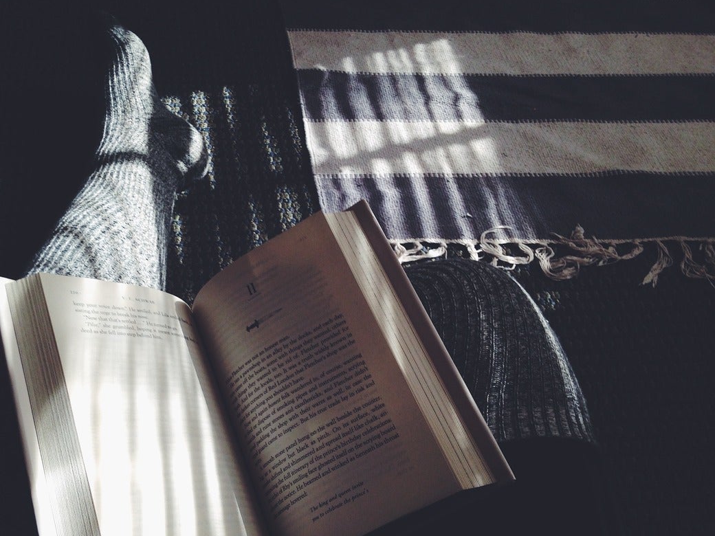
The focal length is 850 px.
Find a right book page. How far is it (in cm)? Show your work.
Pixel: (338, 385)
Opposite edges: (280, 235), (391, 519)
Apparent span = √((391 − 280)² + (519 − 235)²) = 305 px
Actual span ≈ 18.5 cm
Distance from the camera = focal length × actual span / apparent span = 850 × 18.5 / 305 = 51.6 cm
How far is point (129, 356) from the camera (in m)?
0.518
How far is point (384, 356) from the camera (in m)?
0.509
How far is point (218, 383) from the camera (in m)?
0.557
